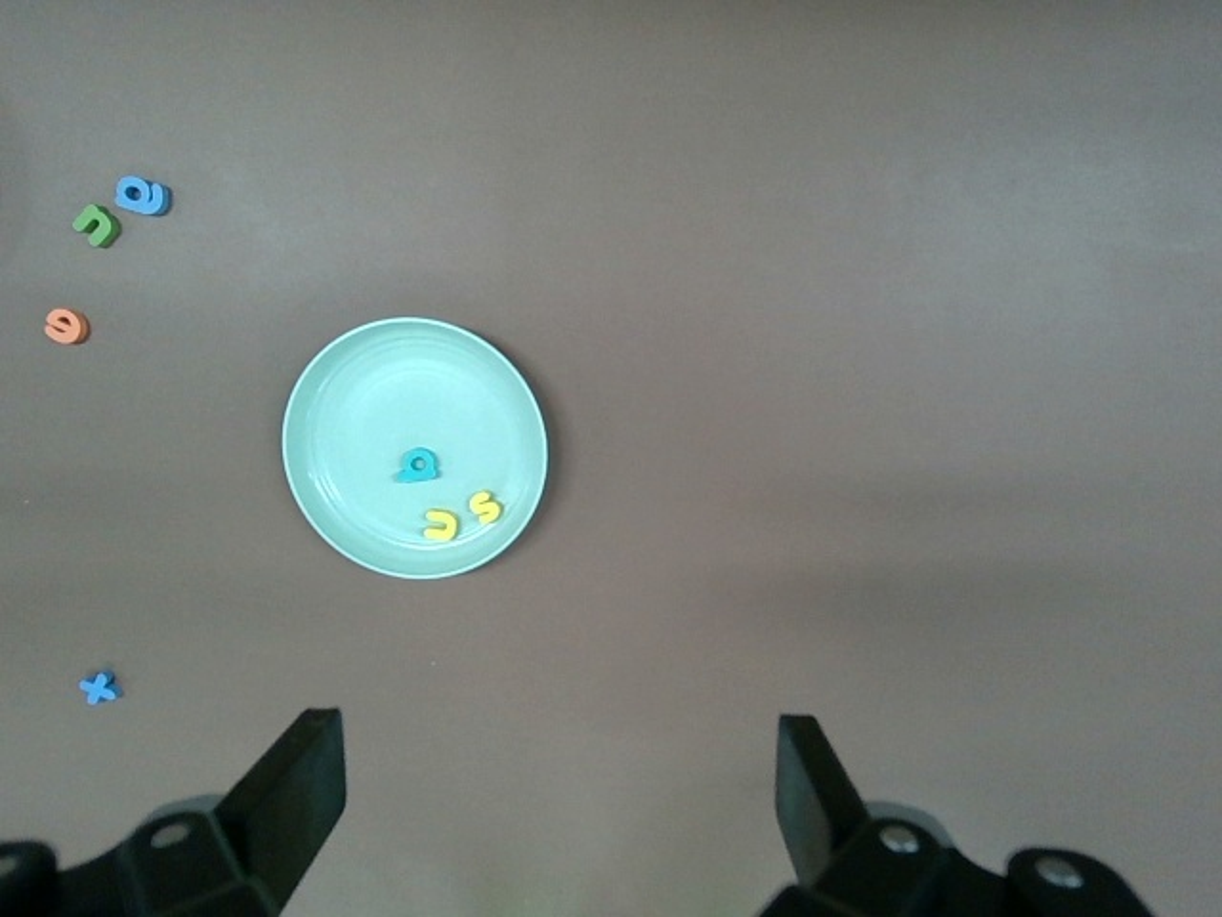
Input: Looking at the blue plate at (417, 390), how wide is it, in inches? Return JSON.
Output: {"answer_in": 7.7}
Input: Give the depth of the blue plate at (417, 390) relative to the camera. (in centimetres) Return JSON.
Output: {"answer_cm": 56.3}
